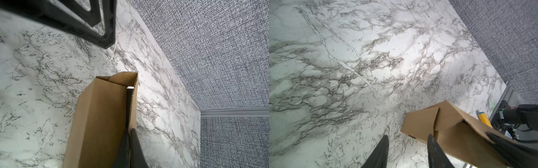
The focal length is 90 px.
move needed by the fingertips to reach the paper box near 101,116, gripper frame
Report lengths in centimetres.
left 3.3 cm / up 0.1 cm / forward 2.1 cm
